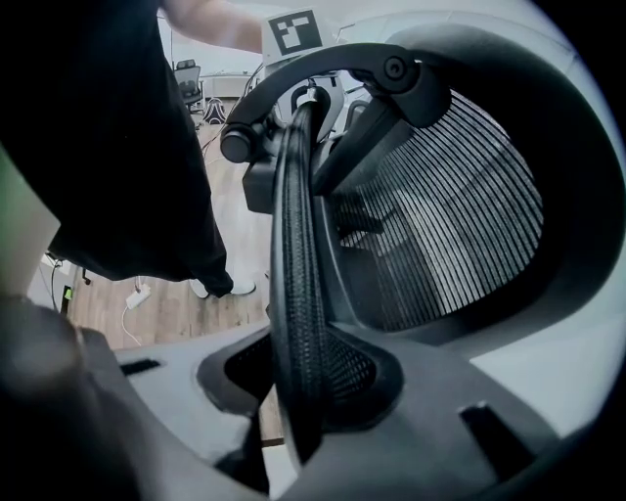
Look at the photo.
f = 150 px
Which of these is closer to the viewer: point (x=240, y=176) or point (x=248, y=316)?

Point (x=248, y=316)

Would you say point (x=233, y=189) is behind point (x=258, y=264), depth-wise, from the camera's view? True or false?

True

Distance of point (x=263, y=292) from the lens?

40 in

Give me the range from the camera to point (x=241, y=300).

38 in

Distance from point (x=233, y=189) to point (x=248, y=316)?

47 in

